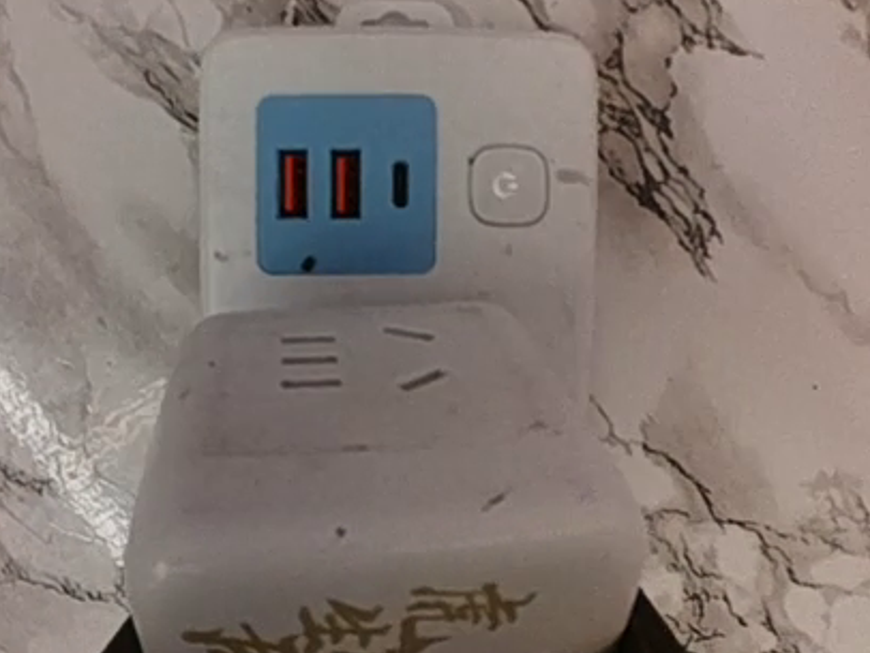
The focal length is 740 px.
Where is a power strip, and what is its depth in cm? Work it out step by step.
Location: (397, 155)
Endpoints: (203, 187), (597, 204)
Size in pixels = √((597 − 203)² + (204 − 187)²) = 394 px
Actual size ≈ 7.5 cm
Distance from the camera = focal length × actual size ÷ size in pixels = 740 × 7.5 ÷ 394 = 14.1 cm
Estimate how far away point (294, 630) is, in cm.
6.8
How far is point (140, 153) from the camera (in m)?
0.167
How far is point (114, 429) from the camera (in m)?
0.174
